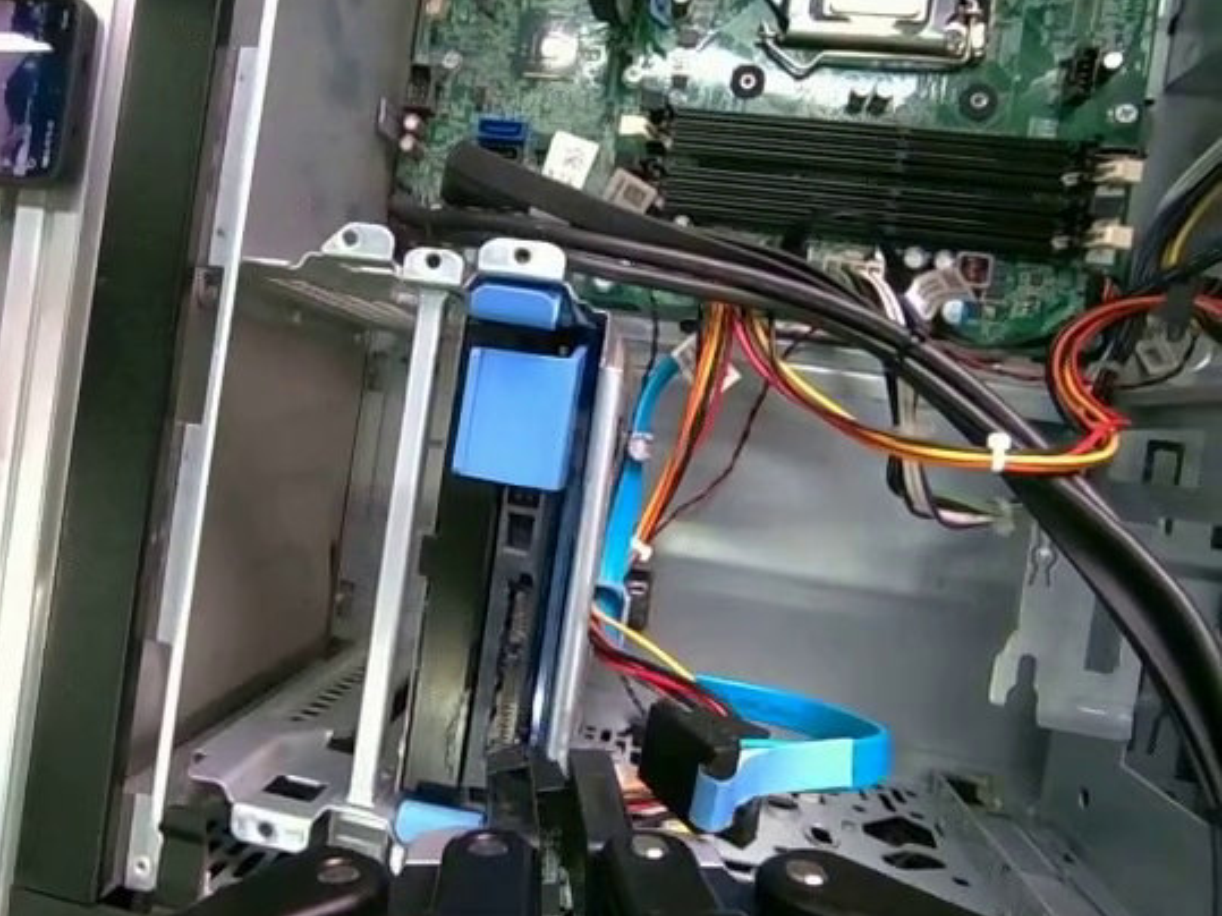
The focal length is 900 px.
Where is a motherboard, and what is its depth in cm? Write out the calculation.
Location: (867, 66)
Edge pixels: (419, 10), (1146, 116)
Size in the image = √((1146 − 419)² + (116 − 10)²) = 735 px
Real size ≈ 24.8 cm
Depth = focal length × real size / size in the image = 900 × 24.8 / 735 = 30.4 cm
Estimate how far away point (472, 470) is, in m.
0.18
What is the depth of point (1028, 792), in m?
0.30
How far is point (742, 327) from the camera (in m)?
0.25
